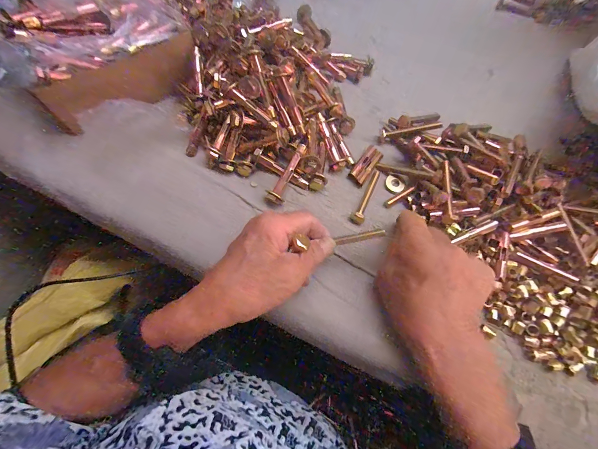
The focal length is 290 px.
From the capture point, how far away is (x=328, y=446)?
0.289 metres

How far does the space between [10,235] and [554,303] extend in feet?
1.587

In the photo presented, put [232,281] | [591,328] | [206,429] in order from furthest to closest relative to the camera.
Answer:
1. [591,328]
2. [206,429]
3. [232,281]

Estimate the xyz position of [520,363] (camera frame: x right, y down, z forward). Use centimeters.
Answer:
(18.6, 11.7, 24.0)

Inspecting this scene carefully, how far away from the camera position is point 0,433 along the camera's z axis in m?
0.174

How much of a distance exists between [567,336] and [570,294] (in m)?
0.037

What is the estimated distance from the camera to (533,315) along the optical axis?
247mm

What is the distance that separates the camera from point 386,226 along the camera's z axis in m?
0.282

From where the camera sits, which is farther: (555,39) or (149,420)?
(555,39)

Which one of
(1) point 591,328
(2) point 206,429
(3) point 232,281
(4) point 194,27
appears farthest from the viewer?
(4) point 194,27

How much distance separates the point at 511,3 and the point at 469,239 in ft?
1.252

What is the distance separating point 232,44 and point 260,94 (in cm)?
6.5

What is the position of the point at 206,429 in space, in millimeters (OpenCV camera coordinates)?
(-71, 157, 219)

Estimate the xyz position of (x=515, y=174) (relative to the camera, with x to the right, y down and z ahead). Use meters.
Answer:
(0.206, -0.048, 0.272)

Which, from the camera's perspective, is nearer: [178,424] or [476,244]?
[178,424]

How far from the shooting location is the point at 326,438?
29.3 centimetres

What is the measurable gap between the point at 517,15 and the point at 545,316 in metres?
0.417

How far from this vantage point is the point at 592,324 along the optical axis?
24.3 centimetres

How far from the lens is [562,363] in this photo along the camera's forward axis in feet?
0.782

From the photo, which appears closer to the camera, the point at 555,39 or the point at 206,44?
the point at 206,44

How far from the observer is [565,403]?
0.756 feet

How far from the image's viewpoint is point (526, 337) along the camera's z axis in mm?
245

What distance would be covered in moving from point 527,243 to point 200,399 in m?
0.329
